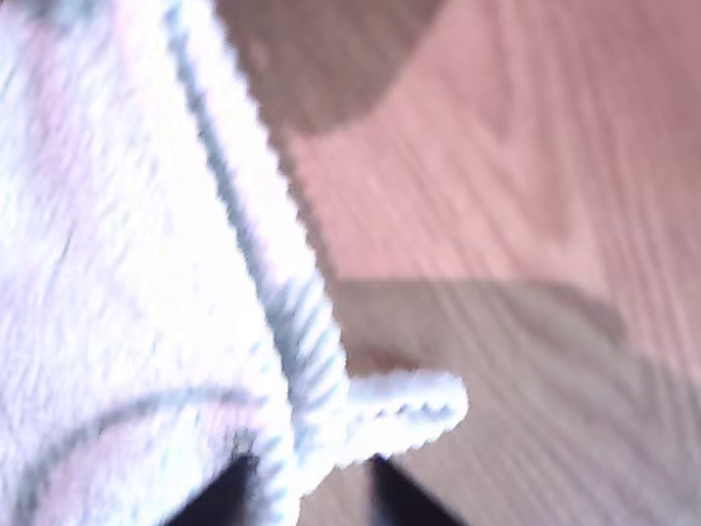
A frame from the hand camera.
### depth from camera for point 617,470
Use m. Digits only.
0.229

### Find the distance between point 488,336 and the camera. Use m. Digits only.
0.222

### Estimate the distance from the camera to point 176,478. Use m. Digits only.
0.197

### What's the depth to point 55,199? Use m. Digits only.
0.193

### distance from camera to point 609,189? Use m. Digits only.
0.230

### Is the distance from the camera to point 166,19 smaller than the distance from the camera to point 655,280?
yep

### what's the real distance point 55,199 to point 609,189
Use m. Digits only.
0.157

### Can you estimate how far point 176,478 is from point 617,470? Use m. Digits only.
0.132

